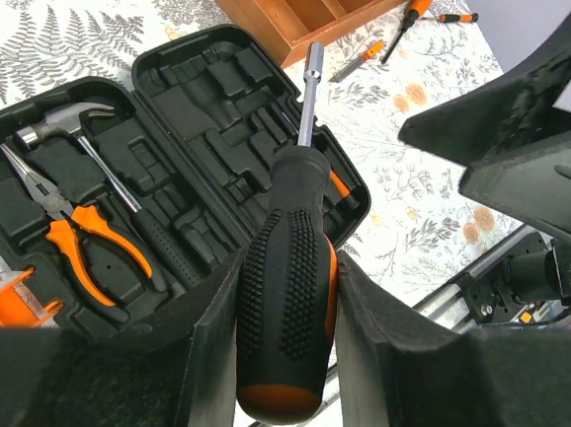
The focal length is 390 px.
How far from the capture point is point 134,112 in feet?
1.09

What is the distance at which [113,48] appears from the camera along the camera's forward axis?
371 millimetres

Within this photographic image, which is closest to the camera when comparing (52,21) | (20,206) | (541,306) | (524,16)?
(20,206)

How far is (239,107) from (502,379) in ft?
1.29

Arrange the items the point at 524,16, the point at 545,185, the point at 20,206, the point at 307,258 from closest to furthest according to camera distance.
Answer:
1. the point at 307,258
2. the point at 545,185
3. the point at 20,206
4. the point at 524,16

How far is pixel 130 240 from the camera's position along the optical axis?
1.002ft

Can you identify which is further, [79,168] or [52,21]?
[52,21]

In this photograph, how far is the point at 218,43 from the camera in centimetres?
40.6

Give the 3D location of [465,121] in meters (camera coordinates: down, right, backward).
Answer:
(-0.049, 0.097, -0.201)

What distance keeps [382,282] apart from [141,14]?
38.4 centimetres

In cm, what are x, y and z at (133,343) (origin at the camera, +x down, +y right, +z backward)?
(2.1, -2.4, -6.3)

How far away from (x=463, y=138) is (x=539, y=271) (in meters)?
0.35

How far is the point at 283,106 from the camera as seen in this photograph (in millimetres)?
405

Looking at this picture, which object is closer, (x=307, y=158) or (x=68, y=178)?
(x=307, y=158)

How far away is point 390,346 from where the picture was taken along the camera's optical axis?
0.193 ft

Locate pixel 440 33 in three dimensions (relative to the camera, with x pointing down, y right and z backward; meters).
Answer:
(-0.297, 0.253, -0.613)

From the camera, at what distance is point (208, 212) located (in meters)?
0.34

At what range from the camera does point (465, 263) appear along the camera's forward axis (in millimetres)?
494

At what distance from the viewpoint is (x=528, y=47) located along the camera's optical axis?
65.8cm

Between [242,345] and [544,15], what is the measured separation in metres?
0.78

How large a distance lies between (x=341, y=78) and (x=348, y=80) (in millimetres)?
13

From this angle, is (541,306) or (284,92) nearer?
(284,92)

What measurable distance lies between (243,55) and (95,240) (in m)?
0.23
